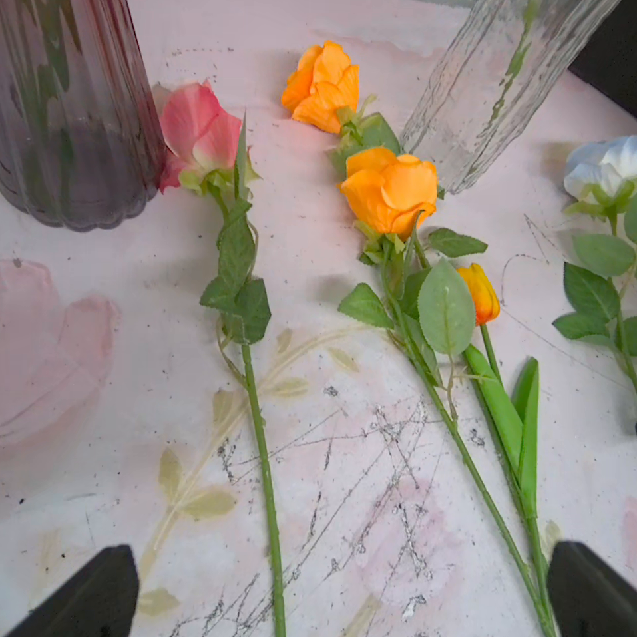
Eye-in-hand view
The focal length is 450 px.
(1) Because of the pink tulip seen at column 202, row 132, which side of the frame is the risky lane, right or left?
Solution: left
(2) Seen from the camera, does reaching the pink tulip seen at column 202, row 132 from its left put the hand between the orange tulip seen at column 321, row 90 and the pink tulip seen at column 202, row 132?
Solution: no
